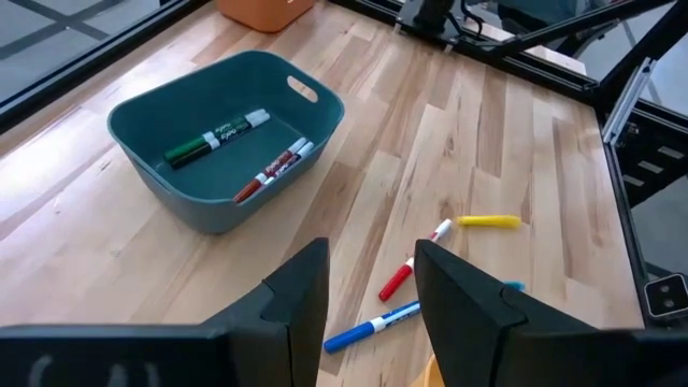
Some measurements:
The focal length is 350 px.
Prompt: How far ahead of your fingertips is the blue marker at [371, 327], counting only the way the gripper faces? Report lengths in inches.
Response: 6.2 in.

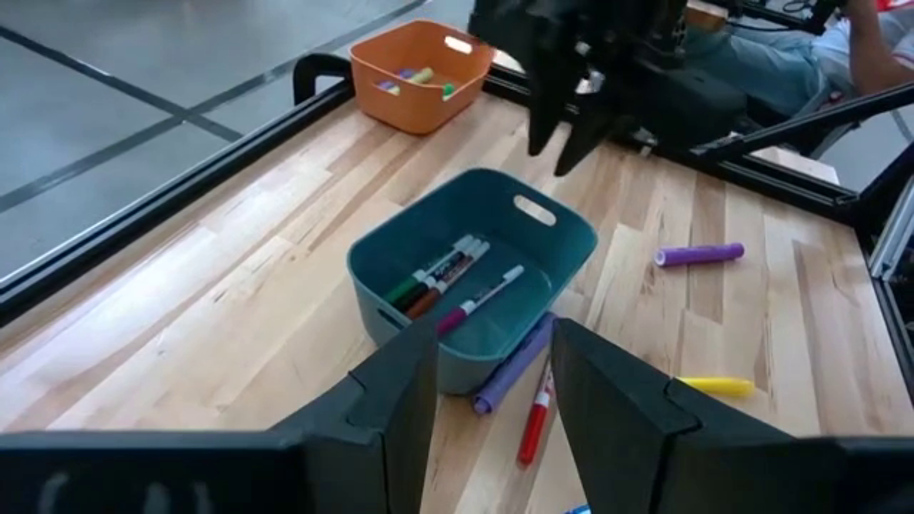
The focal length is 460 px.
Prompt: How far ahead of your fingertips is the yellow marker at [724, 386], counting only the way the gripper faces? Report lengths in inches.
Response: 10.0 in.

